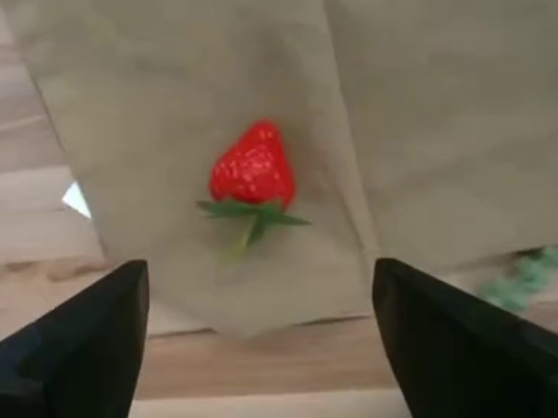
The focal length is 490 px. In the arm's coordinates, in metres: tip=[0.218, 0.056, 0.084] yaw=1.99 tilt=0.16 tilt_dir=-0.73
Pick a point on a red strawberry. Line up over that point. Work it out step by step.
Red strawberry: at (254, 171)
Going straight down, the gripper lands at: (280, 158)
Gap right in the image ≈ -0.009 m
Gap up in the image ≈ -0.004 m
Image right, in the arm's axes = (cos(yaw), sin(yaw)) = (cos(1.99), sin(1.99)) = (-0.407, 0.913)
Image up, in the arm's axes = (-sin(yaw), cos(yaw)) = (-0.913, -0.407)
Move = gap right × image right + gap up × image up = -0.009 × (-0.407, 0.913) + (-0.004) × (-0.913, -0.407) = (0.007, -0.007) m
Target = tip + move = (0.218, 0.056) + (0.007, -0.007) = (0.225, 0.049) m
Distance to move = √(0.007² + (-0.007)²) = 0.010 m
Lined up already (within 0.02 m)? 0.010 < 0.02, so yes
